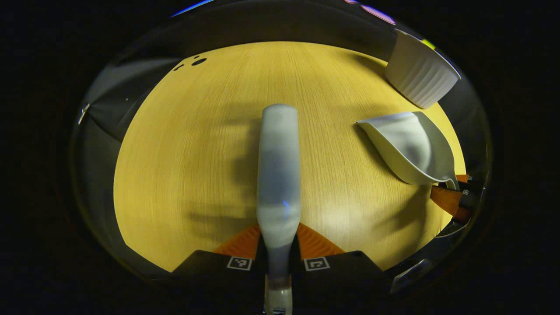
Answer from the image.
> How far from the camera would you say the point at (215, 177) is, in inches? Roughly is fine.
About 7 inches.
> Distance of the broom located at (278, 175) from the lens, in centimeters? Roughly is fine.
About 11 centimeters.
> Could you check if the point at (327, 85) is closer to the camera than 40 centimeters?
Yes.
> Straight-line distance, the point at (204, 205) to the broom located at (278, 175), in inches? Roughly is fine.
About 5 inches.
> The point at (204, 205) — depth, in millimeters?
About 157 millimeters.
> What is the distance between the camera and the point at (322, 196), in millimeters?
About 163 millimeters.
